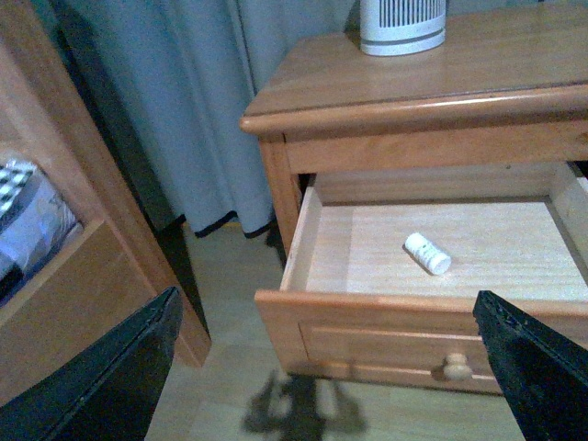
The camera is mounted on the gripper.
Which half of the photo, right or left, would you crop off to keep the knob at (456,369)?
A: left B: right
A: left
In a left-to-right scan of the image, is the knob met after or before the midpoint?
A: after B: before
A: after
